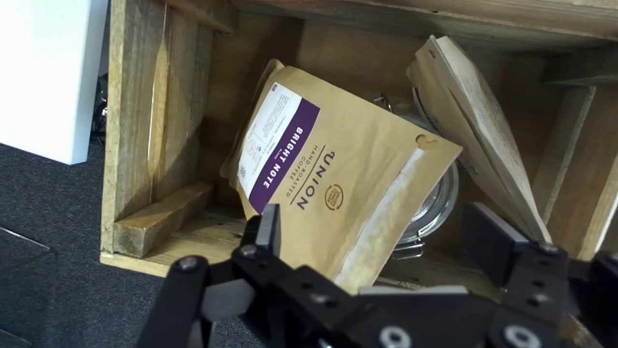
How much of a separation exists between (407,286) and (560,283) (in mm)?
183

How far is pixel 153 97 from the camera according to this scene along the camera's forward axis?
0.817ft

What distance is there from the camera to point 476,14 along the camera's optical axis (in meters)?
0.225

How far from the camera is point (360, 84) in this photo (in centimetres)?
32.4

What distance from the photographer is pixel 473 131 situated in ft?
0.511

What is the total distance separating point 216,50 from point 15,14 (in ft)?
0.695

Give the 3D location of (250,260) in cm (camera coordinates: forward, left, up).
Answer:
(11.0, 1.8, -2.9)

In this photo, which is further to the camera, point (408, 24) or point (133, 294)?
point (133, 294)

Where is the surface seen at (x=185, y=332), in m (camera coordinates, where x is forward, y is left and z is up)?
(0.078, 0.028, -0.037)

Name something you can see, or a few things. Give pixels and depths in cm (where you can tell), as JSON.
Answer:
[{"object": "clear glass jar", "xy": [440, 202]}, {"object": "tan-brown rectangular paper bag", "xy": [338, 174], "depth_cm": 21.9}]

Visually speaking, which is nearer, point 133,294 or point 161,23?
point 161,23

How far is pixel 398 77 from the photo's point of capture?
1.047 feet

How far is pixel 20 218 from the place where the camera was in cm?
134.0

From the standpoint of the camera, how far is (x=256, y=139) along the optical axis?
283 millimetres

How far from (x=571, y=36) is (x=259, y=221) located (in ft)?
0.830

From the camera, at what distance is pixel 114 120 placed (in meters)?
0.217

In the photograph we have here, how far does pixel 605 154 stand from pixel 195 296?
0.306 meters

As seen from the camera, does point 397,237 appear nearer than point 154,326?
No
